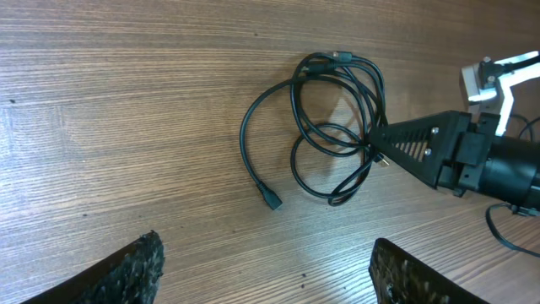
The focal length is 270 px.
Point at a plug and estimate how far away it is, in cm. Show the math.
Pixel: (271, 198)
Edges: (260, 183), (278, 207)
Size in pixels = √((278 - 260)² + (207 - 183)²) = 30 px
Real size ≈ 3.7 cm
Depth = focal length × real size / size in pixels = 270 × 3.7 / 30 = 33.3 cm
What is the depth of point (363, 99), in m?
0.384
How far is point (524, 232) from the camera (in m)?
0.590
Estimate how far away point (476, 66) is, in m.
0.254
